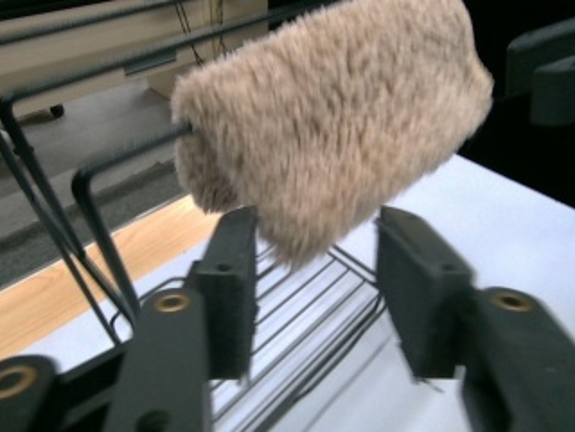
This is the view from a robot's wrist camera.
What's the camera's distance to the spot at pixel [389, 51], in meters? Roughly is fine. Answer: 0.13 m
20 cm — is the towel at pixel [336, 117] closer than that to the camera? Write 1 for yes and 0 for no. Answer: 1
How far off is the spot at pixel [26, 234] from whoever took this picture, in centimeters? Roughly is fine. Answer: 124 cm
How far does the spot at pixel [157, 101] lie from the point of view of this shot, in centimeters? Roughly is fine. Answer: 192 cm
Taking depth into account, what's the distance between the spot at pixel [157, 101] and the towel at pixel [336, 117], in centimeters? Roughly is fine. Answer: 198 cm
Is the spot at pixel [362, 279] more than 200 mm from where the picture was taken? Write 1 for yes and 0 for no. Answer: 1
